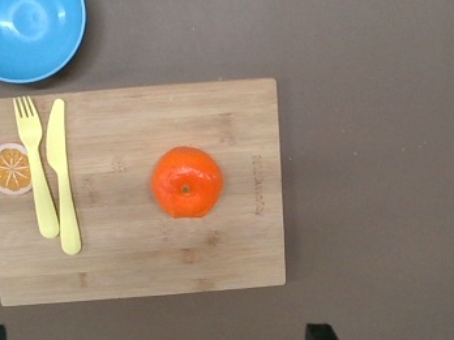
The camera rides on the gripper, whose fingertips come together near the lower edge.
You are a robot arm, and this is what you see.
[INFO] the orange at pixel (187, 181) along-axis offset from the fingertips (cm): 33.7
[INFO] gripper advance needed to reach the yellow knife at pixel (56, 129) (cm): 38.5
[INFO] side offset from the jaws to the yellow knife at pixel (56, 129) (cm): left: 13.3
